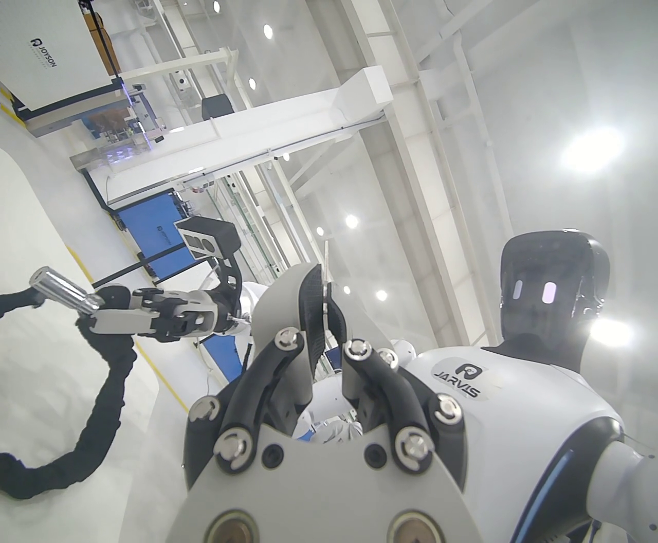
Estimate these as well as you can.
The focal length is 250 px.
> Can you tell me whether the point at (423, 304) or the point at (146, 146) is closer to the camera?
the point at (146, 146)
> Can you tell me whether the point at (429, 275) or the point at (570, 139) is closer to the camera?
the point at (570, 139)
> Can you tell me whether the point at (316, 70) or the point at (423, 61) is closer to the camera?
the point at (423, 61)
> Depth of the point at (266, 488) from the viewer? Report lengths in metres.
0.05 metres
